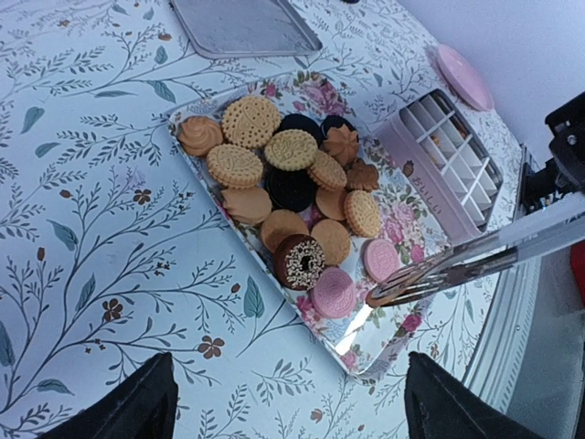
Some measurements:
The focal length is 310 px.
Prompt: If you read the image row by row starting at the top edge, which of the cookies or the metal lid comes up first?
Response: The metal lid

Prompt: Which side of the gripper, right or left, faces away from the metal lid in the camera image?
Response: Right

